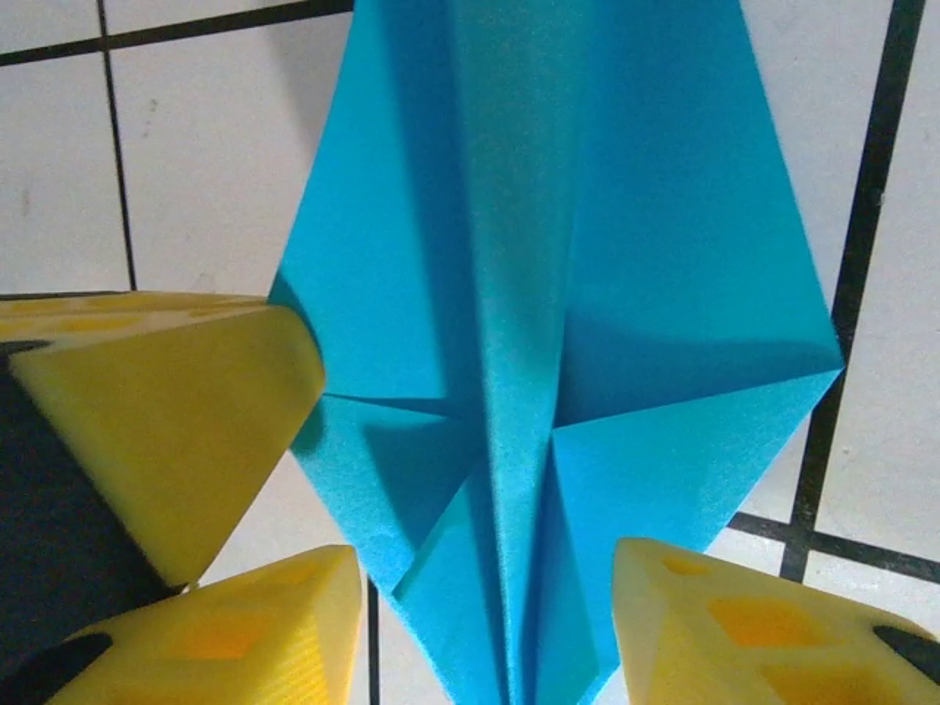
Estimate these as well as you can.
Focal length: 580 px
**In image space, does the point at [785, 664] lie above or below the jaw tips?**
The point at [785, 664] appears below the jaw tips in the 2D image.

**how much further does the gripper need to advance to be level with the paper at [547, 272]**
Looks like 4 centimetres.

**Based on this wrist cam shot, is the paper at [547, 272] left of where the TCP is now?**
no

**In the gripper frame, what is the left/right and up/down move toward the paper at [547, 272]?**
Shift 1 centimetre to the right and 4 centimetres up.

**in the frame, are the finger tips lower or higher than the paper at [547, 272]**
The finger tips are lower in the frame.

